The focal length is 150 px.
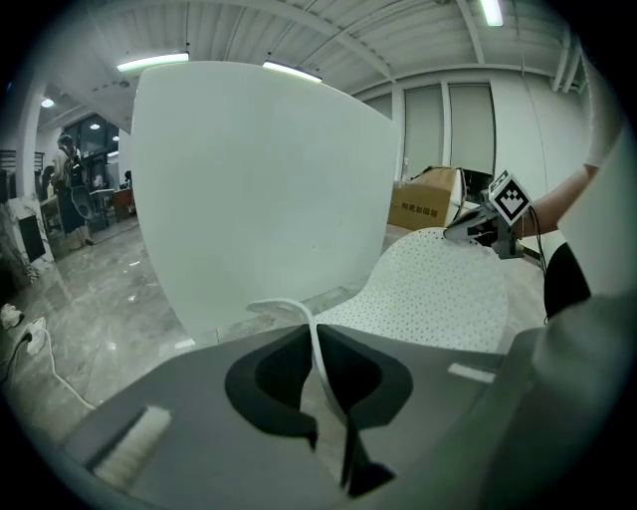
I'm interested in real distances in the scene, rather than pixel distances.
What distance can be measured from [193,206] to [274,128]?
0.21m

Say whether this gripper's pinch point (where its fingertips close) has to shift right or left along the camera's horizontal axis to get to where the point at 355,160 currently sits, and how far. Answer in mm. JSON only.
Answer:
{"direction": "right", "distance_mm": 106}

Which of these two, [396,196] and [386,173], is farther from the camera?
[396,196]

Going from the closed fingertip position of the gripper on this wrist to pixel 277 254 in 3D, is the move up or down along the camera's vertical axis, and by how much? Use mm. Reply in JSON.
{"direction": "up", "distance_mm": 49}

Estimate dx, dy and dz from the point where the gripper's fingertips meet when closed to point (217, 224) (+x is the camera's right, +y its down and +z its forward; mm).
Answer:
(-191, -107, 145)

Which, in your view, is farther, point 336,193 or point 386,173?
point 386,173

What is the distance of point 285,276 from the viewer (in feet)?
1.29

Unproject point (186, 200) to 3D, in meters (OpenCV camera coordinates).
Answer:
(-0.222, -0.091, 0.208)

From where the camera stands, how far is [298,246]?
0.38m

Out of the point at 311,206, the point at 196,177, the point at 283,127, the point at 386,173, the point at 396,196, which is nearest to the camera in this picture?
the point at 196,177

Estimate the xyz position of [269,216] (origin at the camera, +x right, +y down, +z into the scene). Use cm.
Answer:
(-9.5, -7.7, 30.6)

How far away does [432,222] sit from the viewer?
1166 mm

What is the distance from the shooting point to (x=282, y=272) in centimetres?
38.2

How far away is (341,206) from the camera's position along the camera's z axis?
0.40m

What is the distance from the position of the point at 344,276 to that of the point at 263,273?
299 mm

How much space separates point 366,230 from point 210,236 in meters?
0.46

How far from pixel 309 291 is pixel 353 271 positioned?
19.4 cm

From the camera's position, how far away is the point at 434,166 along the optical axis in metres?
1.04

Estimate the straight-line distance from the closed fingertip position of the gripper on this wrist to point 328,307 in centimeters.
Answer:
37.3

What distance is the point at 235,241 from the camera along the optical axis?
287 millimetres

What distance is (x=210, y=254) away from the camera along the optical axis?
26.7cm

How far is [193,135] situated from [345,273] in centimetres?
54.8

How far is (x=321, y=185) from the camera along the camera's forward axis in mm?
343

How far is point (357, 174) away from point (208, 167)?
36.1 cm

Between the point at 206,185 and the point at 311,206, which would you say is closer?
the point at 206,185

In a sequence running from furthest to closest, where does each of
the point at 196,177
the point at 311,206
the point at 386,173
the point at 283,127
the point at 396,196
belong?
the point at 396,196
the point at 386,173
the point at 311,206
the point at 283,127
the point at 196,177

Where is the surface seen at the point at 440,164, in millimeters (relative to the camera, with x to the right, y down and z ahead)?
(2277, -1586, 1995)
